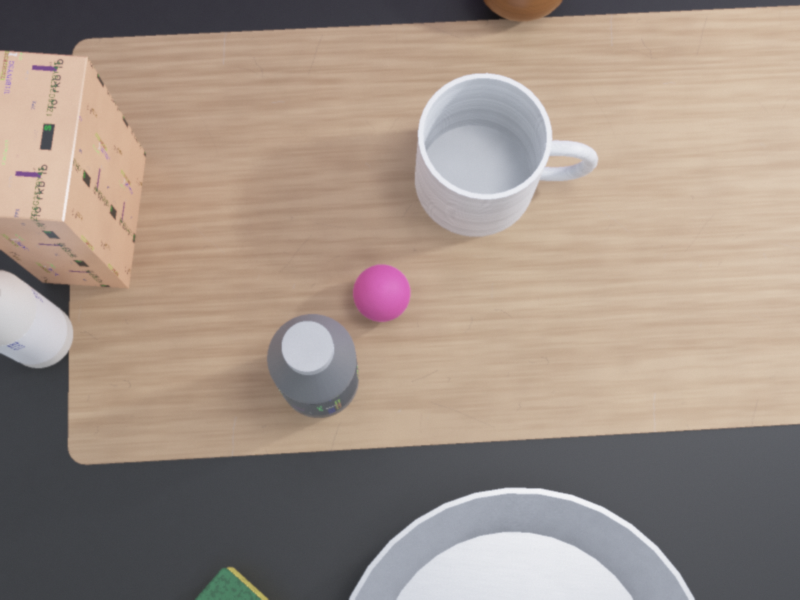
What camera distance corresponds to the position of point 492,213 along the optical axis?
72.6 cm

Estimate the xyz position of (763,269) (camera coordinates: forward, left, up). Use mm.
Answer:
(775, -260, 22)

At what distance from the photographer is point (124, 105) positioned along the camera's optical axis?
797 mm

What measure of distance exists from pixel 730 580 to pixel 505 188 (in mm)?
311

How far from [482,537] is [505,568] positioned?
0.025 metres

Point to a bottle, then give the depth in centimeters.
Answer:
[314,365], 63.1 centimeters

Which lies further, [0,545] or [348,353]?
[0,545]

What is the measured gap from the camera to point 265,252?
77.3 cm

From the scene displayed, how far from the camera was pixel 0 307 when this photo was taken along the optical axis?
64.0cm

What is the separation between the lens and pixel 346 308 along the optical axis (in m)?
0.764

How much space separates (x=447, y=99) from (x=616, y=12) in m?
0.181

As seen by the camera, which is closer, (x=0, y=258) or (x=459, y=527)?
(x=459, y=527)

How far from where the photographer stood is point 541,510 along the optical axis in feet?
2.319

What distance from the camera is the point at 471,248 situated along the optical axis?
0.776 m

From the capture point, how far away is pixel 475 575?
0.722m

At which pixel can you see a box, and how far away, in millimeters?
(66,172), 616 millimeters

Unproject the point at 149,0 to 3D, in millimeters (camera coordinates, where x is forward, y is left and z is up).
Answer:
(818, 189, 226)

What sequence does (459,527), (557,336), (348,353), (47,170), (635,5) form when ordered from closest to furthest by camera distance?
(47,170) < (348,353) < (459,527) < (557,336) < (635,5)

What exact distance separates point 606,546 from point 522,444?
88 mm
